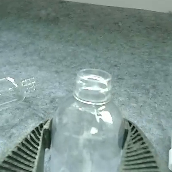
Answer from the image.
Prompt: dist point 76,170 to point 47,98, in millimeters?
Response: 152 mm

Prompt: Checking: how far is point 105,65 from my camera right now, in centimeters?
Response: 29.3 cm

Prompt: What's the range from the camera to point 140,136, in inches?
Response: 4.1 in

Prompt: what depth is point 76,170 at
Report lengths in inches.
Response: 4.4 in

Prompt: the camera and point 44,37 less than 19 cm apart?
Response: No

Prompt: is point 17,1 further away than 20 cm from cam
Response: Yes

